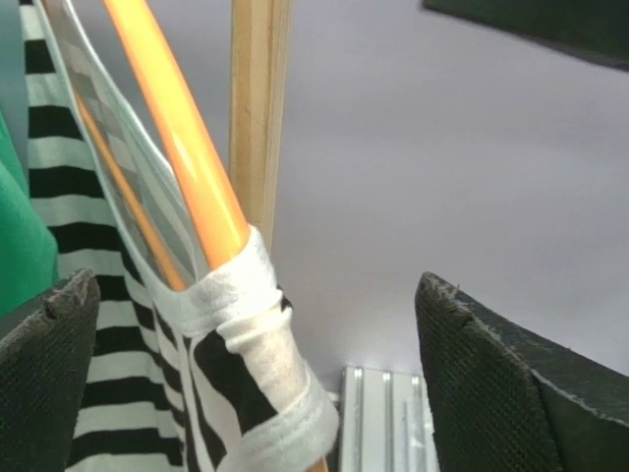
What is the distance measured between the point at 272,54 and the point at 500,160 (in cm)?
29.4

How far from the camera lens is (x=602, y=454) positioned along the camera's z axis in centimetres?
7.3

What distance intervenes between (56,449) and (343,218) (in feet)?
1.407

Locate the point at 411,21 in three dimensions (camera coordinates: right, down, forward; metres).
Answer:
(0.061, -0.139, 0.412)

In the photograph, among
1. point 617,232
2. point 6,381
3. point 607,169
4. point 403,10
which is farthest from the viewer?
point 617,232

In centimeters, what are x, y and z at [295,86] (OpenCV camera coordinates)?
(-1.5, -10.6, 44.9)

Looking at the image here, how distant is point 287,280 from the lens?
59.6cm

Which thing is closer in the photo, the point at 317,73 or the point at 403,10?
the point at 403,10

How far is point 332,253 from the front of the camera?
1.858 ft

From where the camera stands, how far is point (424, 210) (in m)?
0.526

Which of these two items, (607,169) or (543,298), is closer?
(607,169)

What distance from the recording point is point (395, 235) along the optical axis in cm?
54.8

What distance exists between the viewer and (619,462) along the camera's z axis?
7.0 cm

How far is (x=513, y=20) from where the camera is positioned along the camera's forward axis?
0.648 feet

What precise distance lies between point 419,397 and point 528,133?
1.039 feet

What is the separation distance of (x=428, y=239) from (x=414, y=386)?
0.201 meters

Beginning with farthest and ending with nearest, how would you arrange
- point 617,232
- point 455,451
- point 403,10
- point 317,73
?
1. point 617,232
2. point 317,73
3. point 403,10
4. point 455,451

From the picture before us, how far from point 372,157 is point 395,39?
0.325ft

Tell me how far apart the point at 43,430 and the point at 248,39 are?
161 mm

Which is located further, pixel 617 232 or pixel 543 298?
pixel 543 298

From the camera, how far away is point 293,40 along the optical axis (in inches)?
16.68

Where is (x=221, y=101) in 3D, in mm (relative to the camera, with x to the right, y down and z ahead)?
(-69, -99, 463)

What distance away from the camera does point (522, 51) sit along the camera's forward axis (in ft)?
1.387
